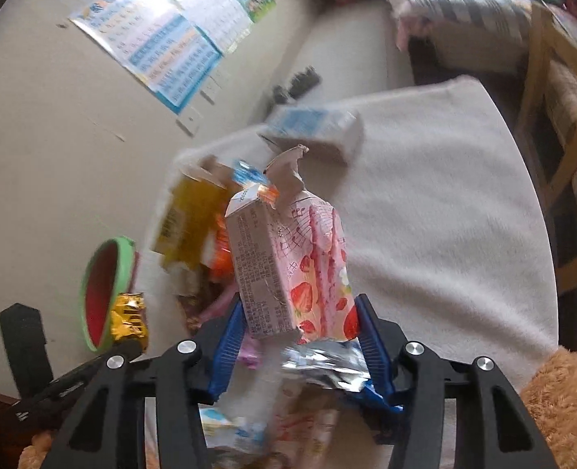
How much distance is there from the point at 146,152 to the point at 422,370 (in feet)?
2.696

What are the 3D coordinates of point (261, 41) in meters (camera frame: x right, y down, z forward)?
(-0.157, -1.026, 1.045)

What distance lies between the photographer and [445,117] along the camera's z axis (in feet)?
0.712

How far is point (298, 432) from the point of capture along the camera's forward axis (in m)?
0.148

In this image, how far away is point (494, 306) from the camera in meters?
0.137

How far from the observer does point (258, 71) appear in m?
1.058

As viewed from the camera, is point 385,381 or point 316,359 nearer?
point 385,381

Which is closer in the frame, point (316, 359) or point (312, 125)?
point (316, 359)

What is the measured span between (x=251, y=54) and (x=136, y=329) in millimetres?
1260

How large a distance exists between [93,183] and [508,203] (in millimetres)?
817

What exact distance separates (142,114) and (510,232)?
877mm

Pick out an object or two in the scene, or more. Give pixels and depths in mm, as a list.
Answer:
- pink strawberry milk carton [291,269]: 104 mm

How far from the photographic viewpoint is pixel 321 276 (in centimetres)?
10.7

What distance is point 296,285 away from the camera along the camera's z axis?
103 mm

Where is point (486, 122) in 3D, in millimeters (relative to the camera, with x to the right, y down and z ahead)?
(214, -124, 189)

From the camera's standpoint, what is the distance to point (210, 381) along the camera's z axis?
6.6cm

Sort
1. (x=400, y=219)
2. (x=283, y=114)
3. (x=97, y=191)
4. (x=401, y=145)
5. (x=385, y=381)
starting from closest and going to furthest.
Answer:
1. (x=385, y=381)
2. (x=400, y=219)
3. (x=401, y=145)
4. (x=283, y=114)
5. (x=97, y=191)

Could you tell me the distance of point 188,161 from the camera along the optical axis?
0.421 meters
